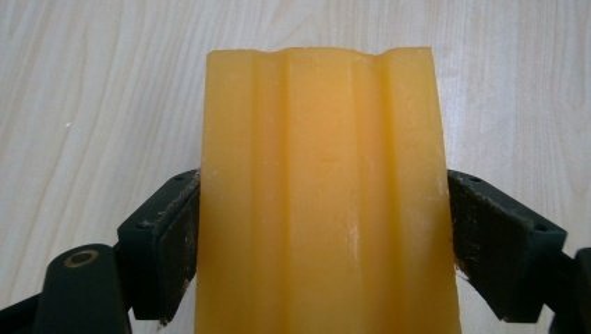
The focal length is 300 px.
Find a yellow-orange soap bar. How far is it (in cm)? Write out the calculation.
Pixel: (326, 253)
Edges: (201, 191), (446, 191)
Size in the image = 446 − 201 = 245 px
Actual size ≈ 6.5 cm
Depth = focal length × actual size ÷ size in the image = 300 × 6.5 ÷ 245 = 8.0 cm
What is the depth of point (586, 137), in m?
0.174
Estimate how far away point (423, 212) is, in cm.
7.8
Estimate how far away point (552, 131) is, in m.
0.175
